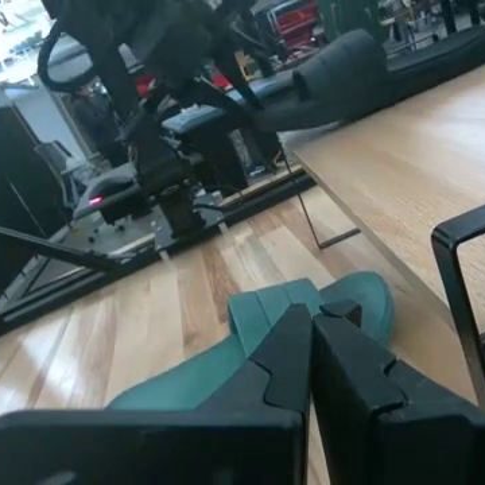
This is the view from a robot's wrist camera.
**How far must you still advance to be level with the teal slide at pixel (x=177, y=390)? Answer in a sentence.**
For the fingertips to be even with the teal slide at pixel (x=177, y=390), the arm must advance 20.0 centimetres.

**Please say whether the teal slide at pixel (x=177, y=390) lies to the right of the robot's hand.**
No.

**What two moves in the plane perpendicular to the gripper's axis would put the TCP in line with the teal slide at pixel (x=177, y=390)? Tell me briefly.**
Shift 8.6 centimetres to the left and 18.3 centimetres down.

